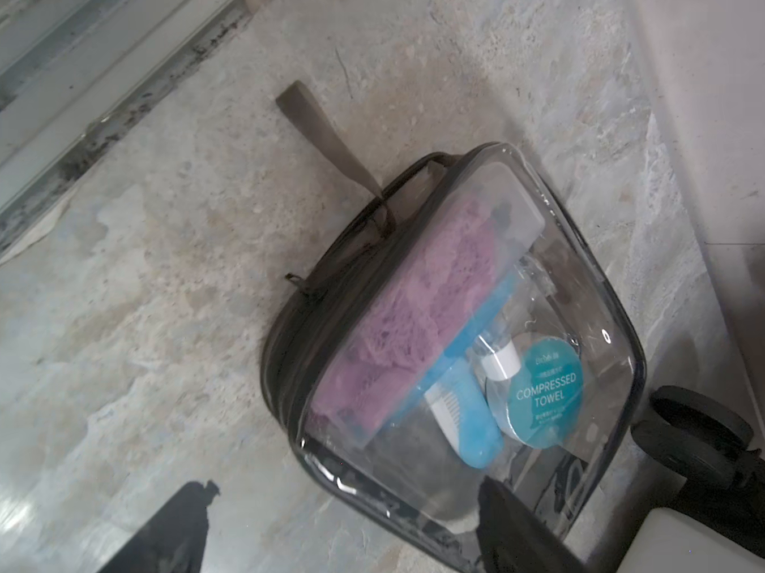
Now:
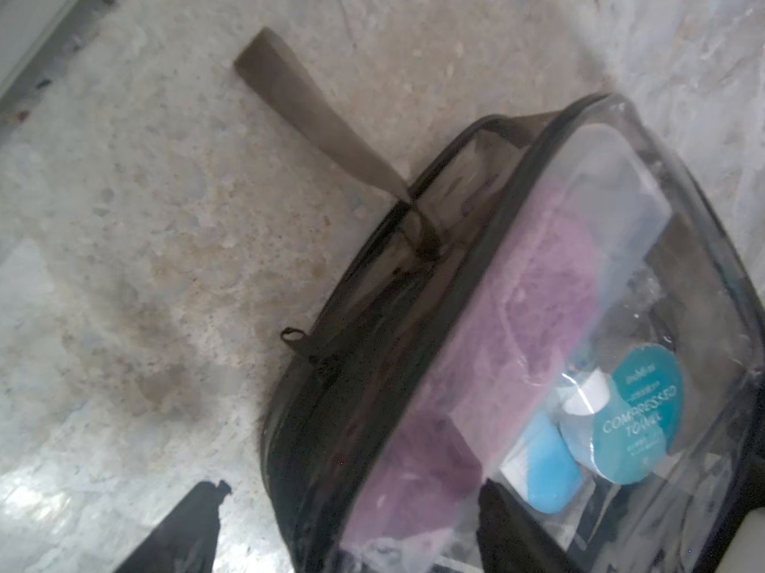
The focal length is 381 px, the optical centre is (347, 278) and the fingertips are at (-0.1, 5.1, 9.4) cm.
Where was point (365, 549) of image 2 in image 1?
[329, 413]
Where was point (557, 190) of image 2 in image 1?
[469, 199]
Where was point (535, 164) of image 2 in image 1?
[452, 179]
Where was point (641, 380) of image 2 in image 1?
[547, 364]
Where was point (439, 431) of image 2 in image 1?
[385, 339]
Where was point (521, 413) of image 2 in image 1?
[441, 337]
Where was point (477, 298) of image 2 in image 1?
[413, 255]
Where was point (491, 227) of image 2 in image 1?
[423, 212]
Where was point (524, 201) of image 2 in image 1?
[443, 200]
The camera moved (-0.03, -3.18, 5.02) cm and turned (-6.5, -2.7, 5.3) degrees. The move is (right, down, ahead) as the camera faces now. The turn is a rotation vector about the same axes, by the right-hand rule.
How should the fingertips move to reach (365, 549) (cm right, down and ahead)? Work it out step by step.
Same point in image 1: (329, 413)
Lens distortion: small
Without the rotation = (329, 413) rotated by (6.5, 2.7, -5.3) degrees = (357, 366)
Disparity in y = 366 − 549 = -183 px
Pixels from centre = 366 − 278 = 88 px
Depth = (focal length × move down − pixels from centre × move ahead) ÷ disparity = (381 × (-3.18) − 88 × 5.02) ÷ (-183) = (-1211.58 − 441.76) ÷ (-183) = -1653.34 ÷ (-183) = 9.0 cm
Right of the camera ≈ 0.4 cm
Down from the camera ≈ 6.0 cm
Offset = (right, down, depth) − fingertips = (0.4, 6.0, 9.0) − (-0.1, 5.1, 9.4) = (0.5, 0.9, -0.4) cm
Would the fingertips close on that exact spot? yes
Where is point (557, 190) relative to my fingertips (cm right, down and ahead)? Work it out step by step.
Same point in image 1: (469, 199)
Lens distortion: small
Without the rotation = (469, 199) rotated by (6.5, 2.7, -5.3) degrees = (483, 138)
Disparity in x = 483 − 557 = -74 px
Pixels from centre = 483 − 347 = 136 px
Depth = (focal length × move right − pixels from centre × move ahead) ÷ disparity = (381 × (-0.03) − 136 × 5.02) ÷ (-74) = (-11.43 − 682.72) ÷ (-74) = -694.15 ÷ (-74) = 9.4 cm
Right of the camera ≈ 5.2 cm
Down from the camera ≈ -2.0 cm
Offset = (right, down, depth) − fingertips = (5.2, -2.0, 9.4) − (-0.1, 5.1, 9.4) = (5.3, -7.1, 0.0) cm
Would the fingertips close on that exact spot? no
